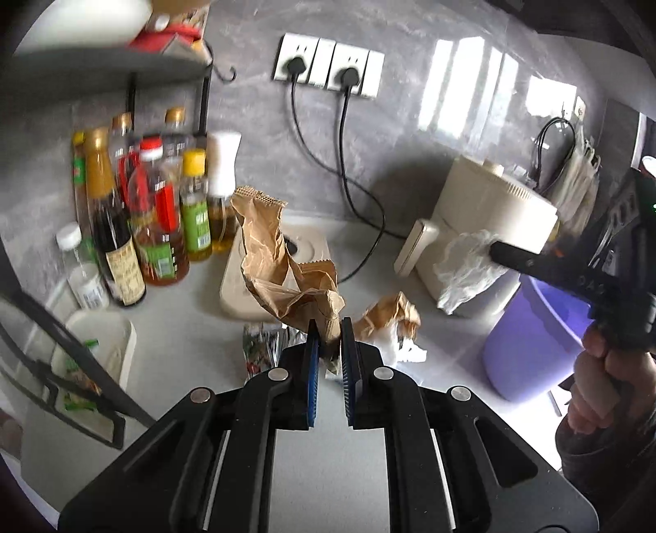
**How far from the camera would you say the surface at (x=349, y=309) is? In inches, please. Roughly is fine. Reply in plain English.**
The surface at (x=349, y=309) sits about 15 inches away.

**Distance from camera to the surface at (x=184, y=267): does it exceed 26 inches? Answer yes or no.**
no

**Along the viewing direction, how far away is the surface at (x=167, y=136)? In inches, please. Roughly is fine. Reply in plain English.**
Its depth is about 13 inches.

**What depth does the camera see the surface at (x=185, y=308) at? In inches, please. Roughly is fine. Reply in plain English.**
I'd estimate 12 inches.

